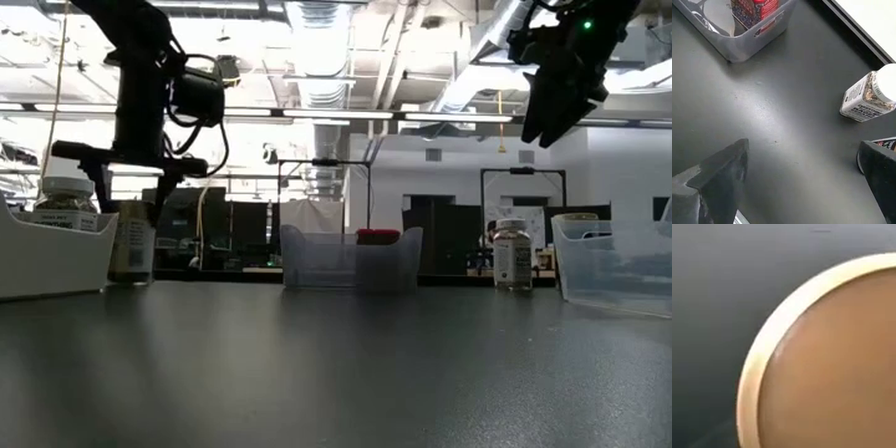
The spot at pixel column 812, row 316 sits 0.083 m from the camera.
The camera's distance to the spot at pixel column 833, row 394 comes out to 0.084 m.
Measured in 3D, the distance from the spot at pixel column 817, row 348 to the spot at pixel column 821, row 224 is 0.109 m.
